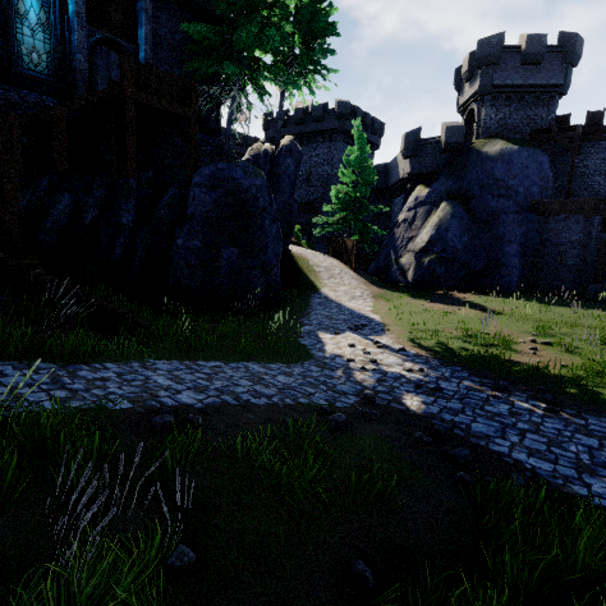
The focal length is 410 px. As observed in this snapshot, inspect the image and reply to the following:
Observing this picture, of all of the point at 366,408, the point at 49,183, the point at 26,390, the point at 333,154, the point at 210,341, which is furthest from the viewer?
the point at 333,154

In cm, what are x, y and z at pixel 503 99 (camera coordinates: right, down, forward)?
(1443, -1484, 3101)

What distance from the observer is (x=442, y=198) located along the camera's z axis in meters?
29.8

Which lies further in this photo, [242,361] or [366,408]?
[242,361]

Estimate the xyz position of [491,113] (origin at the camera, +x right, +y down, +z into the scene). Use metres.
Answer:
(13.70, -13.92, 31.18)

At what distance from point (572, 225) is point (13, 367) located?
29.9 meters

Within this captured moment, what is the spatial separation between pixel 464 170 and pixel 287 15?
52.0ft

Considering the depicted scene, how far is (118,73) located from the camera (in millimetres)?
24756

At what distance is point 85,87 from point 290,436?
15.8 metres

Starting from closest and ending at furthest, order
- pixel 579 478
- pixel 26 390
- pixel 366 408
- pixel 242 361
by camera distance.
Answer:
pixel 26 390, pixel 579 478, pixel 366 408, pixel 242 361

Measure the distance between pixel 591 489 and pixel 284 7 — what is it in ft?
79.7

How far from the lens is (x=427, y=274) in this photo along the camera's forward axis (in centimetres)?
2763

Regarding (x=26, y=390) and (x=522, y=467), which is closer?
(x=26, y=390)

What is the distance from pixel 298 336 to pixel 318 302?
714cm

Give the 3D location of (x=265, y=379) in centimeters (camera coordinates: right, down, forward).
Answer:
(-83, 163, 870)

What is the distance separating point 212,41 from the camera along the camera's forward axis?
17.7m

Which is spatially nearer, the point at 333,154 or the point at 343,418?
the point at 343,418

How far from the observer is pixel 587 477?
253 inches

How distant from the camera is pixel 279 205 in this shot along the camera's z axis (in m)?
23.1

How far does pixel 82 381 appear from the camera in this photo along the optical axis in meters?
6.34

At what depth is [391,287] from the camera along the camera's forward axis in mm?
27011

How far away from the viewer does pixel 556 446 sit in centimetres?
731

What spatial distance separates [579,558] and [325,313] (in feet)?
45.2
